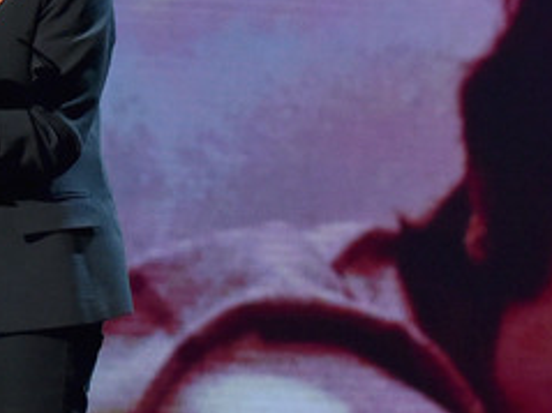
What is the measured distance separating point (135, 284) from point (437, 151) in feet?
2.34

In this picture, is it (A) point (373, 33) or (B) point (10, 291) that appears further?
(A) point (373, 33)

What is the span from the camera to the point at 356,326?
7.31m

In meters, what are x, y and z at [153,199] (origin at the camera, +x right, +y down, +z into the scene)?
(-0.25, -0.01, 7.23)

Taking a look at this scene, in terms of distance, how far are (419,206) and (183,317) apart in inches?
22.0

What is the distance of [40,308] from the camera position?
14.2ft

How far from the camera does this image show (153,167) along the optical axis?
724 cm

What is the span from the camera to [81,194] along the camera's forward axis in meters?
4.49

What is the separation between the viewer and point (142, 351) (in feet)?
23.6

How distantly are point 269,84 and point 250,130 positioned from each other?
0.36ft

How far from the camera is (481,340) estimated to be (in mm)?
7355

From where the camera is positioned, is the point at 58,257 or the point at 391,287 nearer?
the point at 58,257

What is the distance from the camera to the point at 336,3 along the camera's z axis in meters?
7.38

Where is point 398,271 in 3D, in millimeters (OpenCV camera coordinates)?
(257, 136, 7336)

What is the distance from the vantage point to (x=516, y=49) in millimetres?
7437

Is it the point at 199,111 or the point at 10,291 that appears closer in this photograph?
the point at 10,291

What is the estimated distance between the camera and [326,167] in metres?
7.34

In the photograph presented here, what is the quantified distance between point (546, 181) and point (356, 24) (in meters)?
0.53

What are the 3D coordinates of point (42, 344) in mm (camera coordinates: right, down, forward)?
(-292, 174, 4378)

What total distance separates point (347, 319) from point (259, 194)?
32 cm

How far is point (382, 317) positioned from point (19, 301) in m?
3.03
